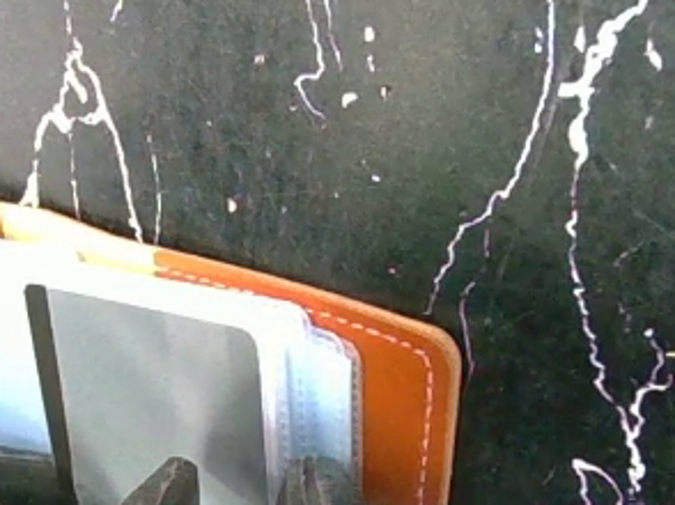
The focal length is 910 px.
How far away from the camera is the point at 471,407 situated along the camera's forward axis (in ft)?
0.432

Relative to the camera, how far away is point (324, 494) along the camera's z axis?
119 mm

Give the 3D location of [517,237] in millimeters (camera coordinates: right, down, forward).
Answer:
(23, -2, 120)

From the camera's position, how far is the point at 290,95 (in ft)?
0.442

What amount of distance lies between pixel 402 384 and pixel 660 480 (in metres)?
0.038

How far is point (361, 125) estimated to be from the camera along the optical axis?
0.423 feet

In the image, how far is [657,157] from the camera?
0.107 meters

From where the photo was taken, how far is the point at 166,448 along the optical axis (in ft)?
0.533

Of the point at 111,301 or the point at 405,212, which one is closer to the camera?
the point at 405,212

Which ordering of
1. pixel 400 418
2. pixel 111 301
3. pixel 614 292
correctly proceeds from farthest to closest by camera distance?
pixel 111 301 > pixel 400 418 > pixel 614 292

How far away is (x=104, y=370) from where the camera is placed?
16.4cm

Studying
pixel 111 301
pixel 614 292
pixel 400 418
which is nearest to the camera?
pixel 614 292

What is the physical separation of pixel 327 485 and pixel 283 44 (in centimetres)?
6.2

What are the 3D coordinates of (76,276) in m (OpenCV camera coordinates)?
(-0.047, 0.004, 0.161)

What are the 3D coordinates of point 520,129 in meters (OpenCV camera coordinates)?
(0.022, -0.015, 0.116)

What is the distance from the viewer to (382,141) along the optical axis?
0.128 m

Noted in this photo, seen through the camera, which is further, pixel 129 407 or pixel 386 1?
pixel 129 407

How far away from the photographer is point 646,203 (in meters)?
0.109

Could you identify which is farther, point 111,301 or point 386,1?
point 111,301

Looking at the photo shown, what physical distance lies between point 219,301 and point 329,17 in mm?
47

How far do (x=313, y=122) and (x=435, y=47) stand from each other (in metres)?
0.022

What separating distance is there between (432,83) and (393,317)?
0.111ft

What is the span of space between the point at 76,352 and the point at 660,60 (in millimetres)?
112
